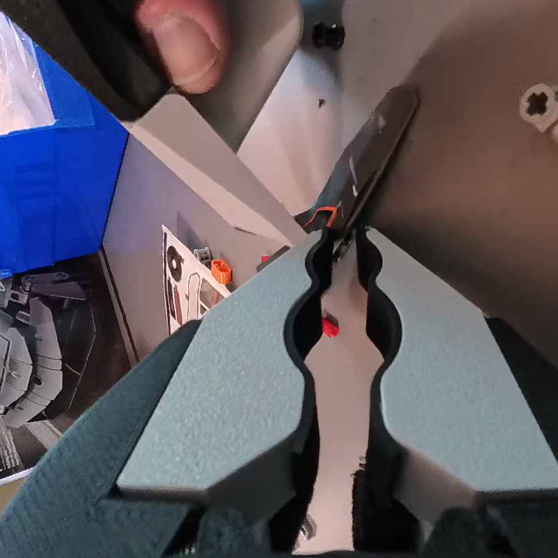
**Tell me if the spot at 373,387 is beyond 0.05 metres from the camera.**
yes

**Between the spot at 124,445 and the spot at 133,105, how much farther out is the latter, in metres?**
The spot at 133,105 is farther by 0.041 metres.

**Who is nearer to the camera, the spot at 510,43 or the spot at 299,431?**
The spot at 299,431 is closer to the camera.

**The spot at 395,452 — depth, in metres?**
Close to 0.067 metres.

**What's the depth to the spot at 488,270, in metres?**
Around 0.111 metres.

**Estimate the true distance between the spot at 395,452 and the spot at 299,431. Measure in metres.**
roughly 0.015 metres

